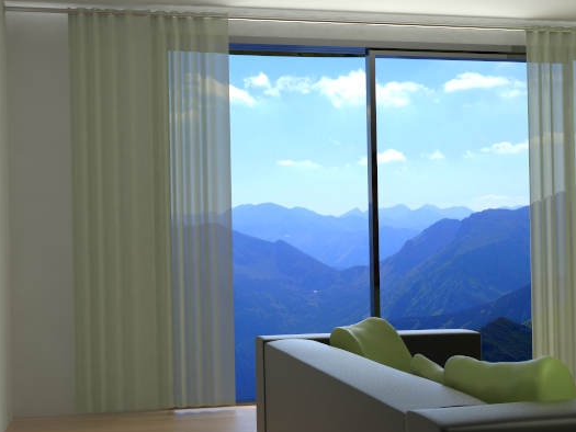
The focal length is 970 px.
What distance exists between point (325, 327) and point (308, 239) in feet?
3.91

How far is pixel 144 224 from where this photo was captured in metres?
6.32

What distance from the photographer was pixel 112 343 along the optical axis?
6250 mm

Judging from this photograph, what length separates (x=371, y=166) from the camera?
267 inches

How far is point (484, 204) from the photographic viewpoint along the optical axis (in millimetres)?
12845

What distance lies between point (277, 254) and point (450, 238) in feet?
7.63

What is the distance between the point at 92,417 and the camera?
6.17m

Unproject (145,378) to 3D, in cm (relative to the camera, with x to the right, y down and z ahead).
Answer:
(-91, 105, 627)

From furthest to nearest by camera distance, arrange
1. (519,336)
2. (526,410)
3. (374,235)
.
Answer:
(519,336) > (374,235) > (526,410)

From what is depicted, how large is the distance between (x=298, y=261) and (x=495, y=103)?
3.35m

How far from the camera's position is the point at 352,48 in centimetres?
680

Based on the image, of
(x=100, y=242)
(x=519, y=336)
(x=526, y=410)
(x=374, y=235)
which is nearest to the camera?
(x=526, y=410)

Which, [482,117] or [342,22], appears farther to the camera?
[482,117]

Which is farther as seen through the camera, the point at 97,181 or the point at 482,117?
the point at 482,117

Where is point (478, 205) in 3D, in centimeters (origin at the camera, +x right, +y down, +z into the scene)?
(255, -14, 1287)

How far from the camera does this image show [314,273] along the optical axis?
12.9 meters

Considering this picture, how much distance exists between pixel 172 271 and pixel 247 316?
6.48m

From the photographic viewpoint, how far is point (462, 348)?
14.3ft

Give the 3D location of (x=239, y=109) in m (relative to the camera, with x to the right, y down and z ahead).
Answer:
(-0.63, -1.40, 12.88)

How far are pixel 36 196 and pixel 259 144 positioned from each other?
674 centimetres

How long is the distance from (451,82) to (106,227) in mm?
7724

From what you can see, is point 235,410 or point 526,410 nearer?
point 526,410

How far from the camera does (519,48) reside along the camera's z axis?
22.9ft
